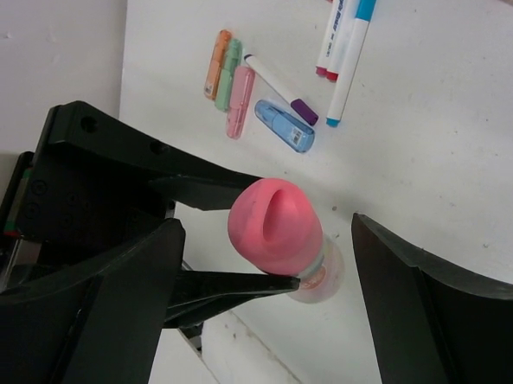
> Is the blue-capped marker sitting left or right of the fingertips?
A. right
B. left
A
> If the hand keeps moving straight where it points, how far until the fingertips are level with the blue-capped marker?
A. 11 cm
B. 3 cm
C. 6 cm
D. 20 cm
D
